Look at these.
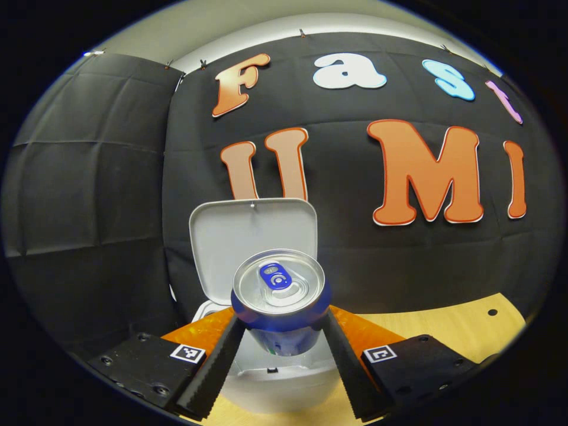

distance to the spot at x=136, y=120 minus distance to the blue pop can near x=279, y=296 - 434mm.
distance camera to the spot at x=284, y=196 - 581mm.
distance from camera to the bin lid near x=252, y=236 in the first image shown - 305mm.
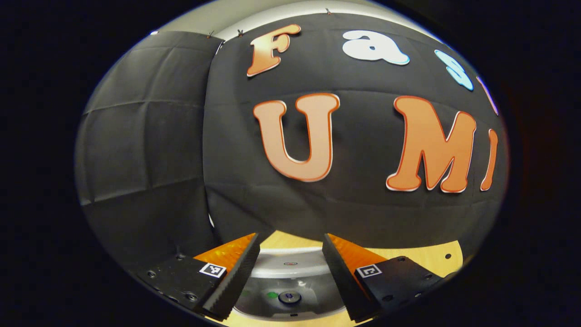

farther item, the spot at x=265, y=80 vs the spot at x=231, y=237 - The spot at x=231, y=237.
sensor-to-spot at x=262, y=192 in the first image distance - 622mm.
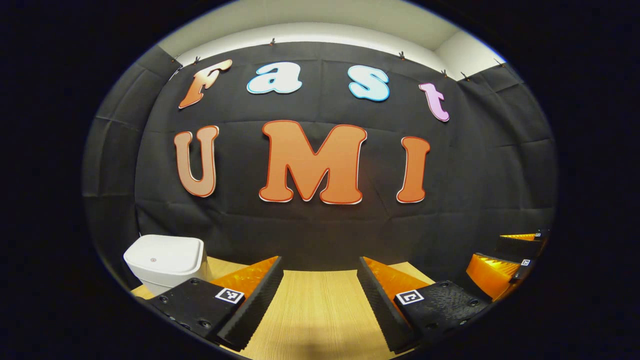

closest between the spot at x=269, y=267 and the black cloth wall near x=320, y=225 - The spot at x=269, y=267.
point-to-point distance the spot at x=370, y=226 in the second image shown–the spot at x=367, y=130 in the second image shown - 405mm.
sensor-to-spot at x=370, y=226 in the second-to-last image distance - 457mm.
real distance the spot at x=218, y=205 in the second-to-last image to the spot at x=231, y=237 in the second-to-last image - 264mm.
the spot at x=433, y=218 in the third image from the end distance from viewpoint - 411mm.
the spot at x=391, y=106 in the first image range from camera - 414mm.
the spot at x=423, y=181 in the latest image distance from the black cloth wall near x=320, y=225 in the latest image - 484mm.
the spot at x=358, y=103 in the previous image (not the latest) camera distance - 370mm.
